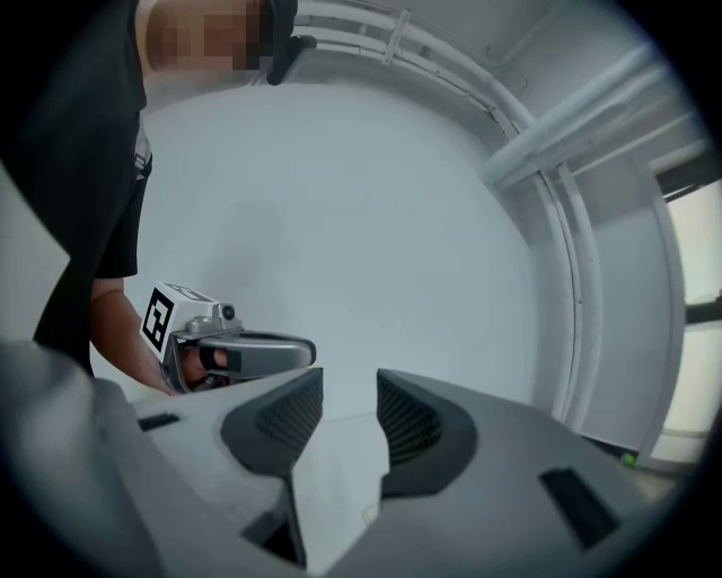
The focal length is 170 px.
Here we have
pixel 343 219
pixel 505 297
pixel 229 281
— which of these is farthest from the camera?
pixel 505 297

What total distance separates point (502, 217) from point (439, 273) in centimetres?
80.7

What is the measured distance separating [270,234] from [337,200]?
0.991 feet

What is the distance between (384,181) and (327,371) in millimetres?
861

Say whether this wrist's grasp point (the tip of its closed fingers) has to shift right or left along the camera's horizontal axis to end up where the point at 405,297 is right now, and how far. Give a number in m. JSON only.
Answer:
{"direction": "right", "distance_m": 0.192}

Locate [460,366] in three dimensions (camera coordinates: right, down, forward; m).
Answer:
(0.491, 0.388, 0.725)

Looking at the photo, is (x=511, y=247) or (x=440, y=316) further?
(x=511, y=247)

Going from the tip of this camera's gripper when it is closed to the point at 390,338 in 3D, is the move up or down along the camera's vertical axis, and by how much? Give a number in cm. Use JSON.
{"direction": "down", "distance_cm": 14.9}

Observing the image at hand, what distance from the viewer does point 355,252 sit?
25.76 inches

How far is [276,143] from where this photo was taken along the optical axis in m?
0.61

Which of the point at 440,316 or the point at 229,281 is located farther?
the point at 440,316

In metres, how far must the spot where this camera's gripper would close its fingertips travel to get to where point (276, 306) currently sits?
0.54

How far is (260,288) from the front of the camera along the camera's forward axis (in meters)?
0.55

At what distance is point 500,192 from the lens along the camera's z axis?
100.2 cm

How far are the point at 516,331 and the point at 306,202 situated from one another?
4.552 feet

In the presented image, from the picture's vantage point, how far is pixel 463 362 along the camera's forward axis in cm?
72.9

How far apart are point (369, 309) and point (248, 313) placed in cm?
44.0

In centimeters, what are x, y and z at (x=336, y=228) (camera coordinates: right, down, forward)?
(-9.4, -23.0, 64.2)

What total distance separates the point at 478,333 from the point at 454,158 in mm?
1127

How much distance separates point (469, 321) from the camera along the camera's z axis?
0.77 m

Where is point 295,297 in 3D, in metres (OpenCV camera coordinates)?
(-0.234, 0.036, 0.584)

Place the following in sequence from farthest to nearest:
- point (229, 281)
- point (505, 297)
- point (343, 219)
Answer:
point (505, 297)
point (343, 219)
point (229, 281)

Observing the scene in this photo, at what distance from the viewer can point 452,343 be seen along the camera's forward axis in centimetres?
72.7

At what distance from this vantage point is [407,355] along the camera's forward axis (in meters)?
0.67

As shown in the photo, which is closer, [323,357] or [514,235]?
[323,357]

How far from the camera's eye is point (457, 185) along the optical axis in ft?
2.87

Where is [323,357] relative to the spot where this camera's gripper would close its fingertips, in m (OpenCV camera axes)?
(-0.129, 0.201, 0.479)
